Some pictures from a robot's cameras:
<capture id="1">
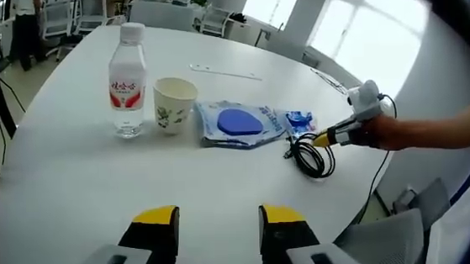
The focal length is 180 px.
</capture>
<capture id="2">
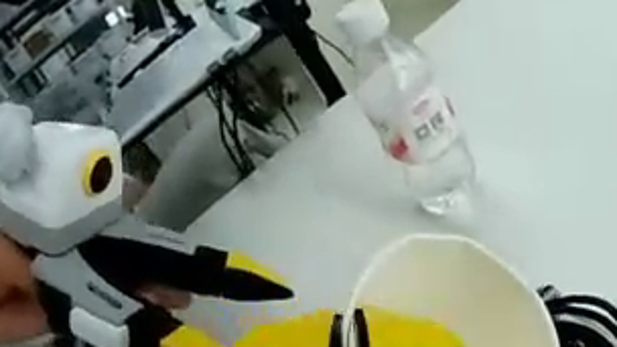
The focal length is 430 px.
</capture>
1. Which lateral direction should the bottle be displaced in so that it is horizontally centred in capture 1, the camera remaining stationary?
right
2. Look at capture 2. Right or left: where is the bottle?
right
